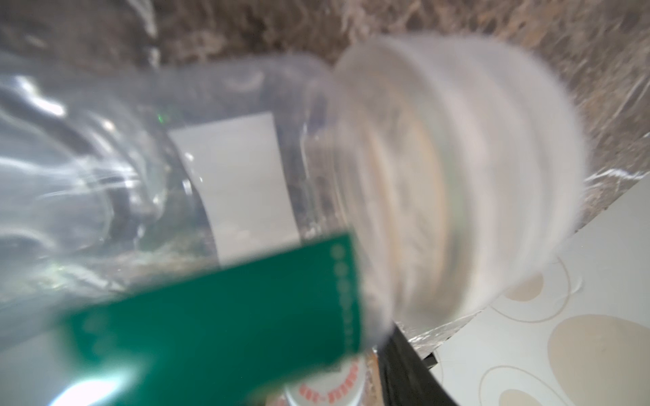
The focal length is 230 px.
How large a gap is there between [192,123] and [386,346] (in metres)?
0.086

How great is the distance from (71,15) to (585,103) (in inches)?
6.25

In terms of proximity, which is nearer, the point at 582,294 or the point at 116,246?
the point at 116,246

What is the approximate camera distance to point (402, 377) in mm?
64

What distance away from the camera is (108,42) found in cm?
3.9

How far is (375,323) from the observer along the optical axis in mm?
85

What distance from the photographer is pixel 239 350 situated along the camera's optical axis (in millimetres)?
61

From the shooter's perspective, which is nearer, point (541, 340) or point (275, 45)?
point (275, 45)

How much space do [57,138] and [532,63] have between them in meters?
0.125

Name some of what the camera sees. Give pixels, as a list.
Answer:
- green label (230,311)

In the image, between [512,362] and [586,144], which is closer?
[586,144]

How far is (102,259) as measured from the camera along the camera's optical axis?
62 millimetres

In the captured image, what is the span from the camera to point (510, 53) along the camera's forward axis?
0.219 feet

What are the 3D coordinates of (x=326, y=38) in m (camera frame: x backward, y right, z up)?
(-0.049, 0.000, 0.033)

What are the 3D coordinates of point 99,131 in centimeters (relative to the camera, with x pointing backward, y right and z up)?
(-4.5, -4.5, 1.3)

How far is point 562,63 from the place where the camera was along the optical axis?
0.077 m

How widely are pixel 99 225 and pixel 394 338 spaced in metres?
0.091

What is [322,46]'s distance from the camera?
0.164 ft
